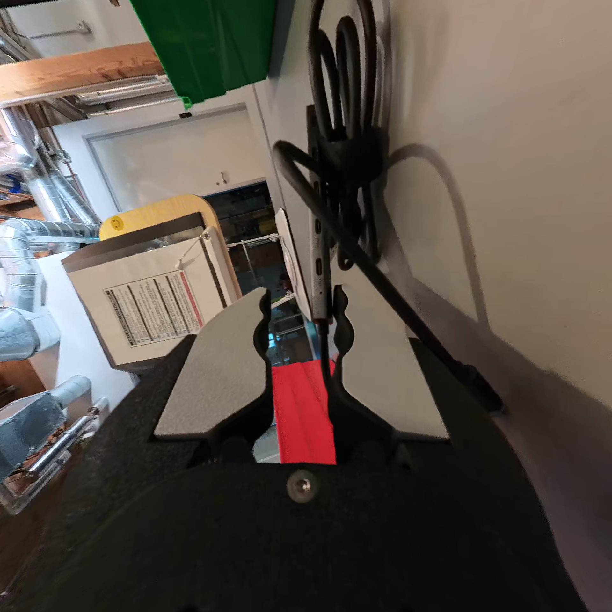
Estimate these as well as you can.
Question: Straight-line distance, the pale table @ (513, 165) to the green bin @ (212, 43) (mm)? A rough figure will do.
Answer: Around 271 mm.

Question: What is the distance between the camera and the green bin @ (212, 43) (mm)? A rough figure will do.
Answer: Around 217 mm.

Question: The pale table @ (513, 165) vs the slim grey hub @ (316, 248): is the first one nearer the camera?
Answer: Yes.

Question: Are the camera and point (40, 403) separated by more than 1000 mm?
Answer: Yes.

Question: Is the distance from the camera to point (571, 276) greater than the distance to point (3, 6)?
Answer: No.

Question: What's the range from the camera to point (192, 3) (mm)? A rough figure will do.
Answer: Around 175 mm.

Question: What distance is point (379, 279) from the camera at (mm)? A rough figure will do.
Answer: Around 89 mm.

